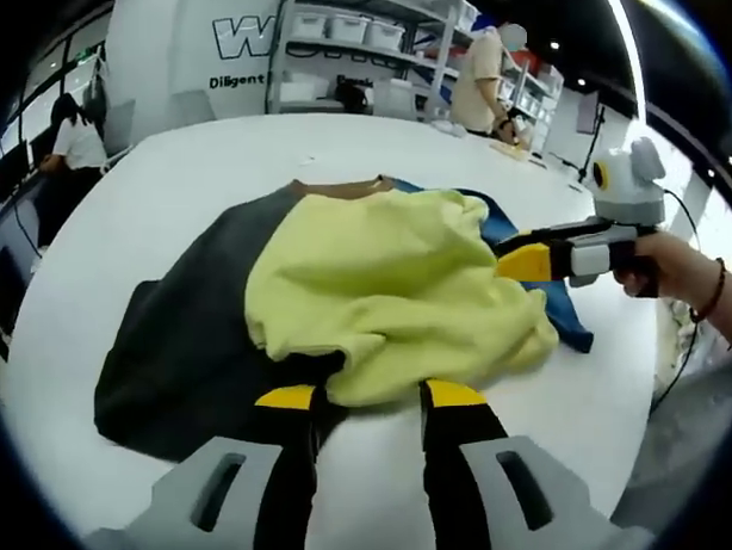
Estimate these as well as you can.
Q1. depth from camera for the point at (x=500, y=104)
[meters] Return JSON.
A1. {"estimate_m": 1.054}

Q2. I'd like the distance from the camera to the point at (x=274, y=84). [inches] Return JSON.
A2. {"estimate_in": 53.6}

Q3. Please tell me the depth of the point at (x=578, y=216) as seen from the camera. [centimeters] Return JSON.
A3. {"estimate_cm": 50.8}

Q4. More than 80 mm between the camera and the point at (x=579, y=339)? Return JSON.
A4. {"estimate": true}

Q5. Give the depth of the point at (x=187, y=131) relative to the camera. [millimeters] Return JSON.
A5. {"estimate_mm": 547}

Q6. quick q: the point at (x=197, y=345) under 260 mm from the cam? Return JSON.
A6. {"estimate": true}

